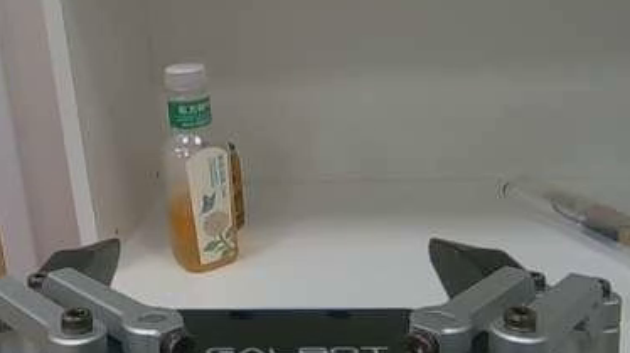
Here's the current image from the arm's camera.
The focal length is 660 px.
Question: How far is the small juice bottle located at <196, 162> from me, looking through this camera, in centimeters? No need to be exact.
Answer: 61

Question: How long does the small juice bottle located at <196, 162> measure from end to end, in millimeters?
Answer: 198

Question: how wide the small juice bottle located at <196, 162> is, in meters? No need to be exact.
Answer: 0.06

